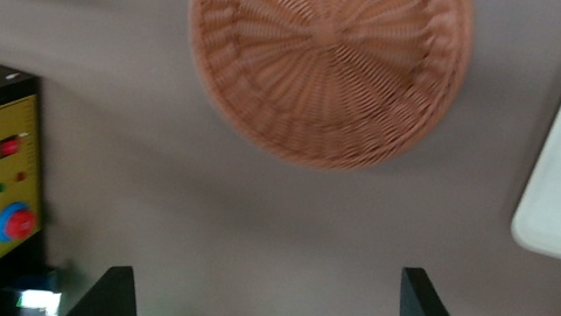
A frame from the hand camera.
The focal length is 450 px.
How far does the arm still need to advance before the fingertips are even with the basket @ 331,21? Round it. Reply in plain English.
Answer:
The axial distance from the jaws to the basket @ 331,21 is 36 cm.
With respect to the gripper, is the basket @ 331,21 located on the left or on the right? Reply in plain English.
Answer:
To bring the tool in line with the basket @ 331,21, nudge it right.
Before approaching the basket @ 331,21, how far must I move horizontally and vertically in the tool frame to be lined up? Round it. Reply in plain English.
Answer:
In the gripper's own frame, pointing the fingers straight at the basket @ 331,21 calls for a shift of 4 cm to the right and 11 cm up.
